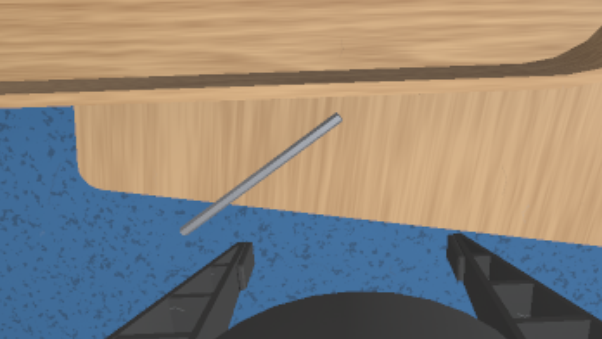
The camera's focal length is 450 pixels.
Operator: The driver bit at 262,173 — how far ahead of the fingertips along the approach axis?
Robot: 2.9 cm
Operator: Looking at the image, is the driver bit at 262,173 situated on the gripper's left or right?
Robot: left
